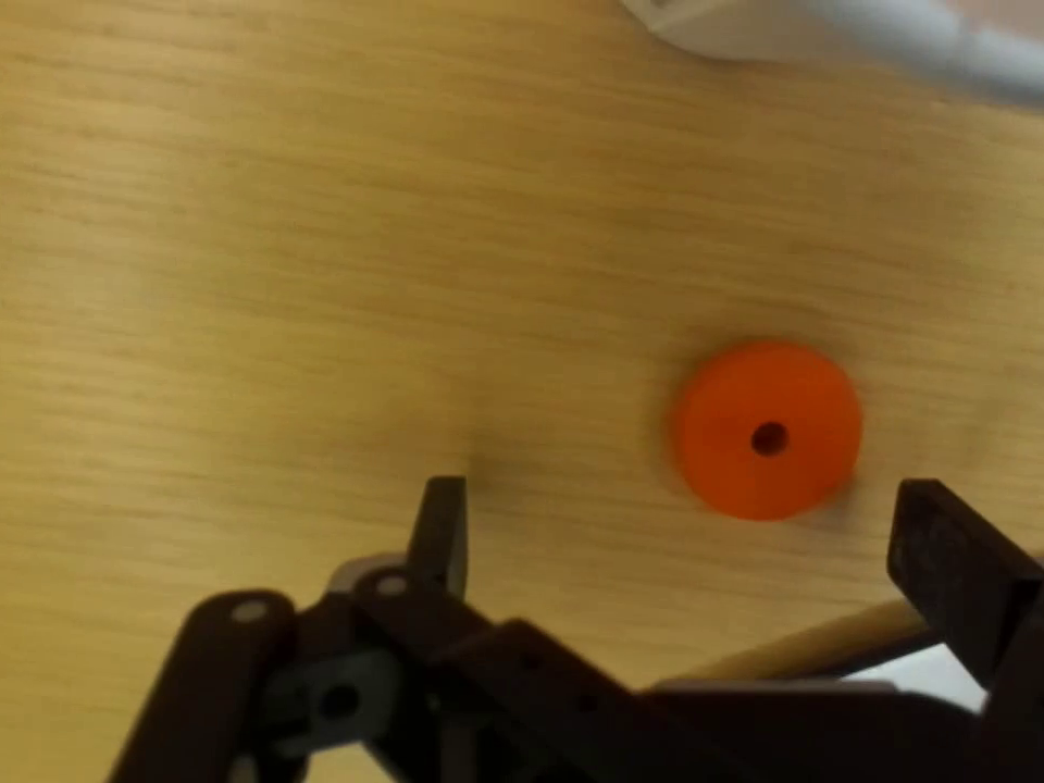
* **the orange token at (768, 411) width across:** 36 millimeters
